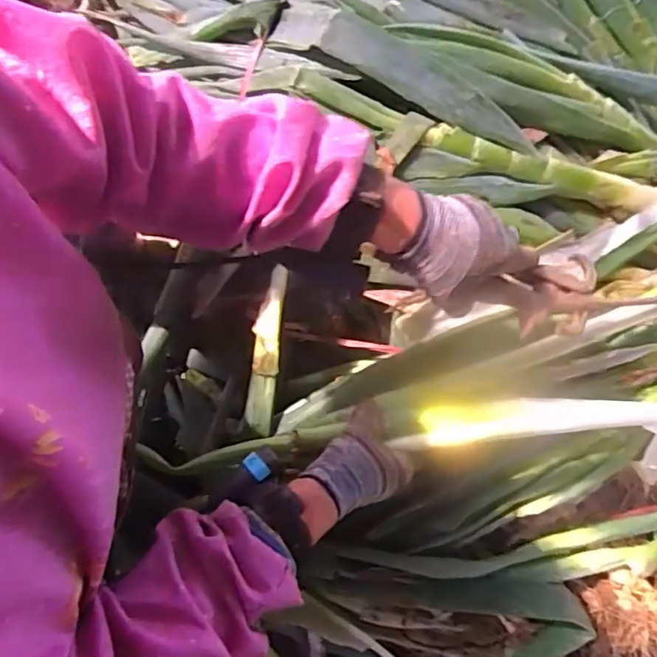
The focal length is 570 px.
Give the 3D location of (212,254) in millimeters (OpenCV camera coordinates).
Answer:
(-164, -105, 799)

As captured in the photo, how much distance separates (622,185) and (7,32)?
0.562 m

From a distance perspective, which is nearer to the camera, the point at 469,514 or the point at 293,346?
the point at 469,514

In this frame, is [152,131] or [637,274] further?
[637,274]

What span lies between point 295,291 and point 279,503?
14.34 inches

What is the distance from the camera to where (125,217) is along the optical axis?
1.309 feet

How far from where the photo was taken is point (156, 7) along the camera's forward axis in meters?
0.729

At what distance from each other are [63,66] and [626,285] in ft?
1.871

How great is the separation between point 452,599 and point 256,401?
0.337m

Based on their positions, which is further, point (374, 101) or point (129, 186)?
point (374, 101)

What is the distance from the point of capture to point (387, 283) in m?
0.653

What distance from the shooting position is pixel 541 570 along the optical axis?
26.71 inches

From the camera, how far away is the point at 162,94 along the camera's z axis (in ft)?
1.119

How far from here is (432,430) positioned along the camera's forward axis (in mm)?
534

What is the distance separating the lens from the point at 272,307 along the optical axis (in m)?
0.628

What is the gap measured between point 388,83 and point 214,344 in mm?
403

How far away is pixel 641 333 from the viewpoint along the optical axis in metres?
0.603

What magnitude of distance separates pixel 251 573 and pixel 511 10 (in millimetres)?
633

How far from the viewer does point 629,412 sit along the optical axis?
545 mm

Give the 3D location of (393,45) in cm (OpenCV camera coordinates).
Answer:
(6.5, -28.3, 56.6)

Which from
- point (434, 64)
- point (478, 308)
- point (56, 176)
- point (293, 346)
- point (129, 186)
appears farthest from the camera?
point (293, 346)

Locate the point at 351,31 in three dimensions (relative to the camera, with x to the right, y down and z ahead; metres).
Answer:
(0.023, -0.300, 0.570)

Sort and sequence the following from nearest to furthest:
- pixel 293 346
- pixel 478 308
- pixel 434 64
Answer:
1. pixel 434 64
2. pixel 478 308
3. pixel 293 346
